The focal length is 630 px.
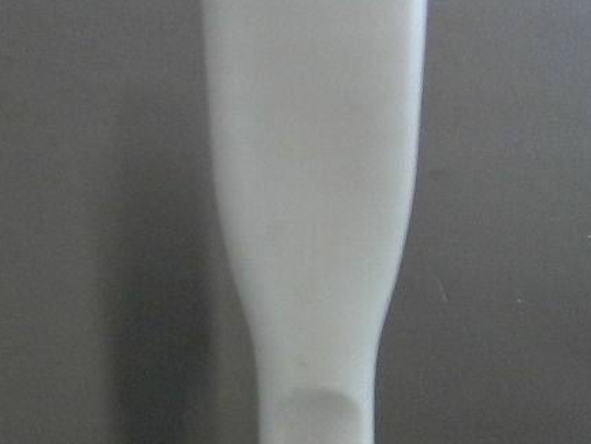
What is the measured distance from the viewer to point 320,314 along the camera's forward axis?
6.84 inches

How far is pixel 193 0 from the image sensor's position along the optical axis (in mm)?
326

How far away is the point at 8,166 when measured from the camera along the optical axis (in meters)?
0.325

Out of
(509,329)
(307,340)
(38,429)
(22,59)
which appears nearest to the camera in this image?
(307,340)

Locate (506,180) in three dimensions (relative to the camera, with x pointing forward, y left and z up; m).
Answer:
(0.366, -0.119, 0.024)

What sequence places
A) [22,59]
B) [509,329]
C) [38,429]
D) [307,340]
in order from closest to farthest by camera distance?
1. [307,340]
2. [22,59]
3. [38,429]
4. [509,329]

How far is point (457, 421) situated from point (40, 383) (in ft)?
0.784

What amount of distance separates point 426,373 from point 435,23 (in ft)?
0.648

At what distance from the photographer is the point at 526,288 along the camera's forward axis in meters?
0.378

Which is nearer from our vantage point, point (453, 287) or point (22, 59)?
point (22, 59)

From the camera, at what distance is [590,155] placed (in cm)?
37.1

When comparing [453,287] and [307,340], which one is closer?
[307,340]

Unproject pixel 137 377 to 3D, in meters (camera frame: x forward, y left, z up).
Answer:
(0.351, 0.088, -0.086)

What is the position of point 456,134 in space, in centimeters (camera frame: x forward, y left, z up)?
(35.8, -9.0, 4.9)

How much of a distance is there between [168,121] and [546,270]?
0.761ft

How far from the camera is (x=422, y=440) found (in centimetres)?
38.1

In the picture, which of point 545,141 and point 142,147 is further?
point 545,141

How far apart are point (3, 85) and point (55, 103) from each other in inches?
1.09

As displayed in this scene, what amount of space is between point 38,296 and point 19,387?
0.170ft

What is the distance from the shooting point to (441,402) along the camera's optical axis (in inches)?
14.94

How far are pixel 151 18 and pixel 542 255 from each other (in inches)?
10.11

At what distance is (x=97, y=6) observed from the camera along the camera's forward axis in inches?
12.59

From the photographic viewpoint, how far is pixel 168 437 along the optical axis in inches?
14.13
